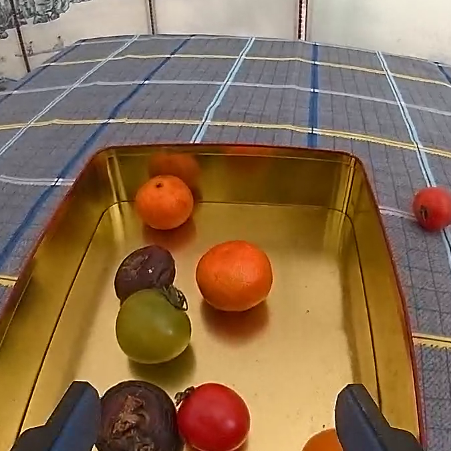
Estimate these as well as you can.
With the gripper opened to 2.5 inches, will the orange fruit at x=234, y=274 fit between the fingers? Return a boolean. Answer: True
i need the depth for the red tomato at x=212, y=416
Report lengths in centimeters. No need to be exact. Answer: Approximately 16 centimeters
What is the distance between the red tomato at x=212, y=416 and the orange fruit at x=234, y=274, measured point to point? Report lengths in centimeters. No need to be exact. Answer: Approximately 7 centimeters
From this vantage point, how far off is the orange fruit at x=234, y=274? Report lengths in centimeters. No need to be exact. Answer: Approximately 21 centimeters
